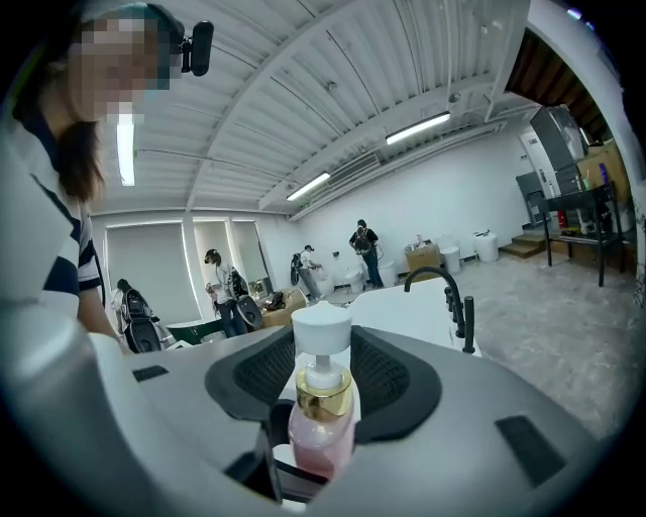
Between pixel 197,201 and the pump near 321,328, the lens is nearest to the pump near 321,328.
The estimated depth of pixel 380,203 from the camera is 3.35 meters.
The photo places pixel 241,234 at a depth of 3.40 meters.
